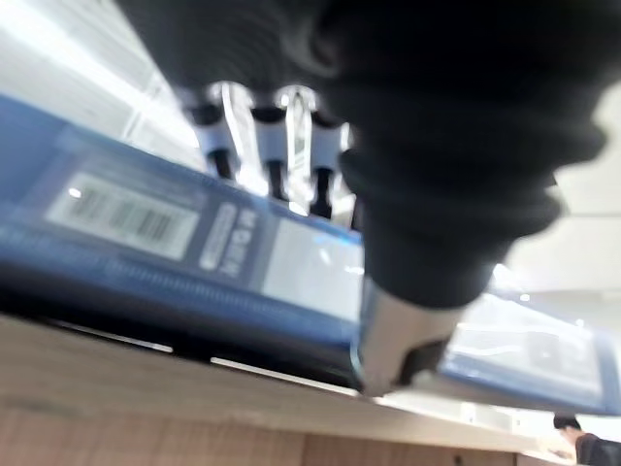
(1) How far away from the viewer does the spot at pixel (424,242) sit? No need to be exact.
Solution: 0.06 m.
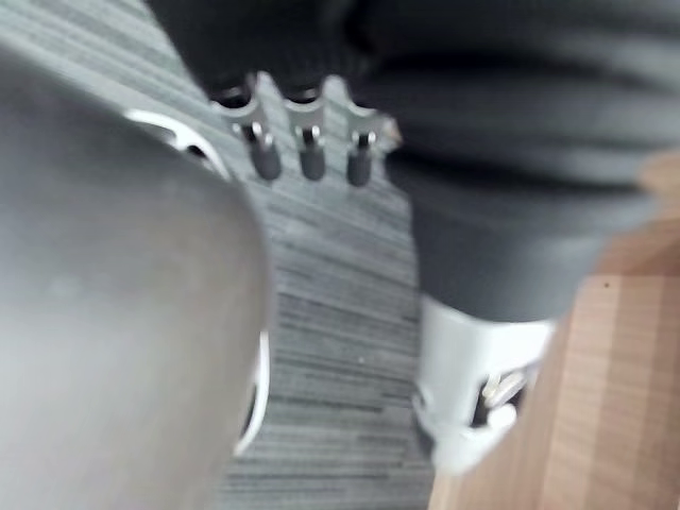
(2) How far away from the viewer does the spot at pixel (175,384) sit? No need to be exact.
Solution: 0.08 m.
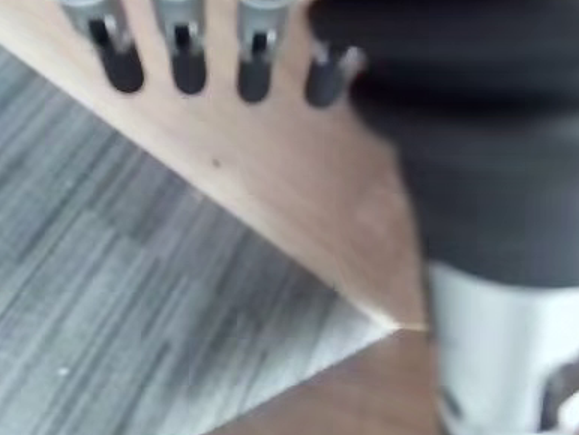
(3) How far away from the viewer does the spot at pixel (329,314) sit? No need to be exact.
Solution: 0.77 m.
